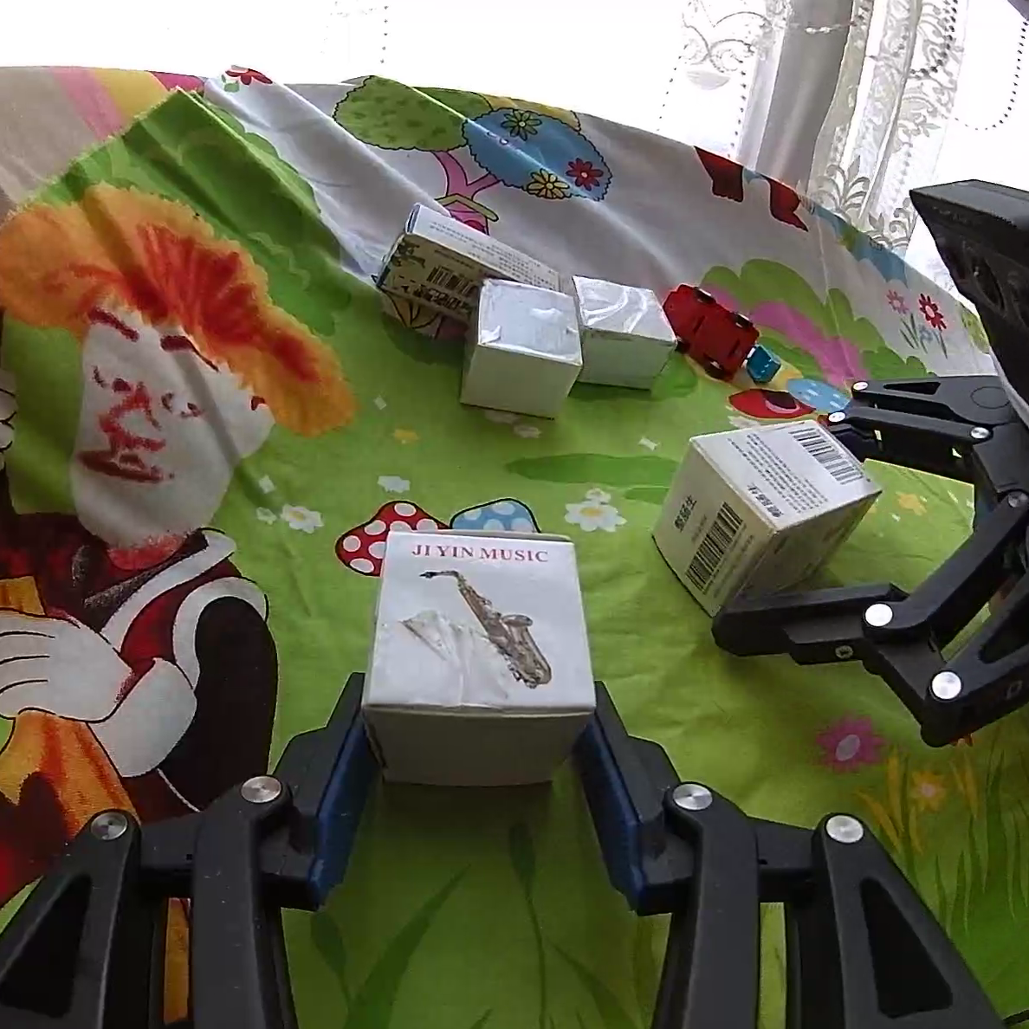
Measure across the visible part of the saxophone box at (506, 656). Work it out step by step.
Actual size ≈ 3.9 cm
Endpoints: (370, 656), (590, 656)
Size in pixels = 590 - 370 = 220 px
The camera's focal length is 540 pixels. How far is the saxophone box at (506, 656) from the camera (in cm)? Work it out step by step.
Distance from the camera = focal length · actual size / size in pixels = 540 · 3.9 / 220 = 9.6 cm
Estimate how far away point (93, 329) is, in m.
0.095
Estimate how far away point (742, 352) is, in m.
0.245
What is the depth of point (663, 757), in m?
0.092
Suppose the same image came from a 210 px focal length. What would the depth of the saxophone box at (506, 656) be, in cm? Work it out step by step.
Distance from the camera = focal length · actual size / size in pixels = 210 · 3.9 / 220 = 3.7 cm
